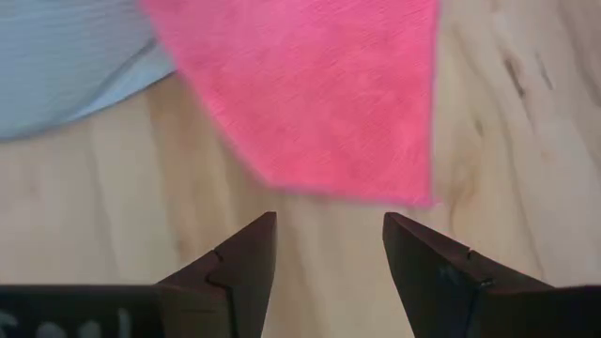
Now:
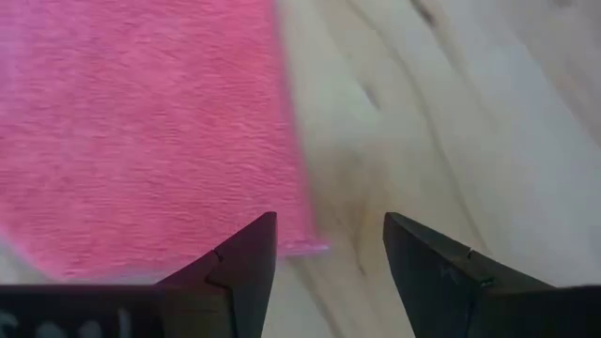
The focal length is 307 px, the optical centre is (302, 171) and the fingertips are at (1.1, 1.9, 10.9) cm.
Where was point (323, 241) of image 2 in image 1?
[439, 200]
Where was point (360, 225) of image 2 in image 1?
[454, 203]
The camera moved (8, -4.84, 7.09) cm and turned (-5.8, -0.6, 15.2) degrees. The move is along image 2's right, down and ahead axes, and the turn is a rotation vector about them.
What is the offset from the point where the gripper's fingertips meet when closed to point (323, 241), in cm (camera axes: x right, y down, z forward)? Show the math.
Match in image 1: (439, 200)
Lens distortion: small
With the camera's turn undone = (439, 200) rotated by (5.8, 0.6, -15.2) degrees = (442, 132)
Disparity in x = 442 − 323 = 119 px
Pixels from centre = 442 − 302 = 140 px
Depth = (focal length × move right − pixels from centre × move ahead) ÷ disparity = (307 × 8 − 140 × 7.09) ÷ 119 = (2456 − 992.6) ÷ 119 = 1463.4 ÷ 119 = 12.3 cm
Right of the camera = (x − centre x) × depth ÷ focal length = (323 − 302) × 12.3 ÷ 307 = 0.8 cm
Down from the camera = (y − centre y) × depth ÷ focal length = (241 − 171) × 12.3 ÷ 307 = 2.8 cm
From the fingertips = (right, down, depth) − fingertips = (0.8, 2.8, 12.3) − (1.1, 1.9, 10.9) = (-0.3, 0.9, 1.4) cm
Between the fingers? maybe
